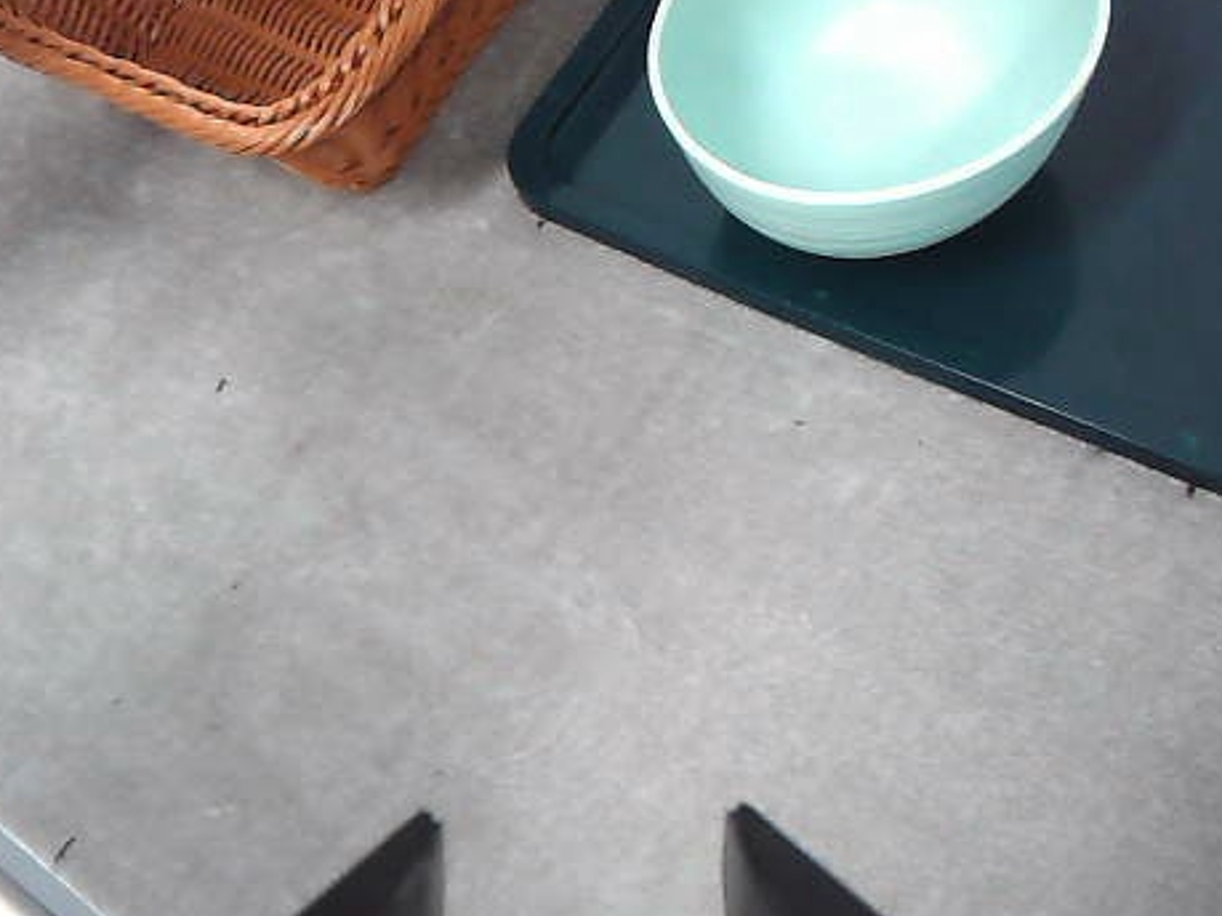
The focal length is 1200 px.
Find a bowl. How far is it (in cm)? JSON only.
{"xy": [866, 83], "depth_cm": 37.8}
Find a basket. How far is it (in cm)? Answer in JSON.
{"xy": [304, 46], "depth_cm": 45.4}
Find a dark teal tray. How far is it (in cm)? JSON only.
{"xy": [1186, 299], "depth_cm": 32.7}
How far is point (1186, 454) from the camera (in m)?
0.307
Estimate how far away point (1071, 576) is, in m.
0.310
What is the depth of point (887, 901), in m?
0.291
